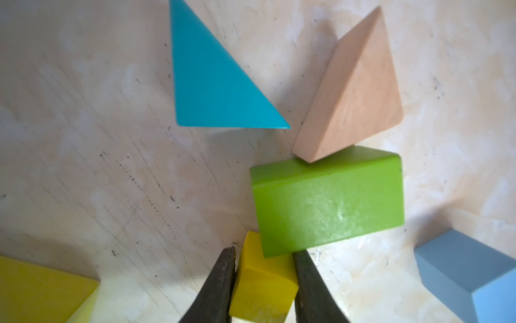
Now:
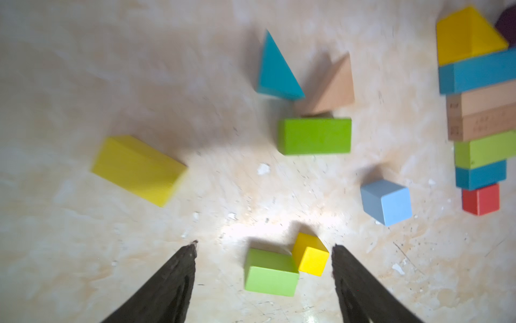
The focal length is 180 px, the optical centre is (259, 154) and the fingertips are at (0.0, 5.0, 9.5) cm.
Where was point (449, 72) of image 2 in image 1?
out of view
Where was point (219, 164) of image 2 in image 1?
[155, 264]
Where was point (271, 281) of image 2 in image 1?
out of view
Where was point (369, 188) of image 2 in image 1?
[435, 256]
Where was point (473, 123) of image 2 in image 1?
out of view
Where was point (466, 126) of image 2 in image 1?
out of view
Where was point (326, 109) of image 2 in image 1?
[341, 148]
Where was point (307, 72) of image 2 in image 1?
[291, 68]
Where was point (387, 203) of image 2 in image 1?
[483, 301]
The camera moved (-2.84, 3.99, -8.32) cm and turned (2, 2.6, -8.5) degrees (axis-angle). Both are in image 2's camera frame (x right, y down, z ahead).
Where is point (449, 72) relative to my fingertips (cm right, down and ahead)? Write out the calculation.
Same point in image 1: out of view, so can't triangulate
Estimated depth ≈ 18.3 cm
Right of the camera ≈ 19.4 cm
Down from the camera ≈ -7.9 cm
From the fingertips = (right, down, depth) − fingertips = (19.4, -7.9, 18.3) − (0.0, 5.0, 9.5) = (19.4, -12.9, 8.8) cm
Between the fingers? no
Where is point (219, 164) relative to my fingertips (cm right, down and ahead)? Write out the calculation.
Same point in image 1: (155, 264)
Lens distortion: small
Without the rotation = (155, 264) rotated by (-2, -2.6, 8.5) degrees = (125, 258)
Shift in x = 125 − 219 = -94 px
Pixels from centre = 125 − 259 = -134 px
Depth = (focal length × move right − pixels from centre × move ahead) ÷ shift = (180 × (-2.84) − (-134) × (-8.32)) ÷ (-94) = (-511.2 − 1114.88) ÷ (-94) = -1626.08 ÷ (-94) = 17.3 cm
Right of the camera = (x − centre x) × depth ÷ focal length = (219 − 259) × 17.3 ÷ 180 = -3.8 cm
Down from the camera = (y − centre y) × depth ÷ focal length = (164 − 154) × 17.3 ÷ 180 = 1.0 cm
From the fingertips = (right, down, depth) − fingertips = (-3.8, 1.0, 17.3) − (0.0, 5.0, 9.5) = (-3.8, -4.0, 7.8) cm
Between the fingers? no
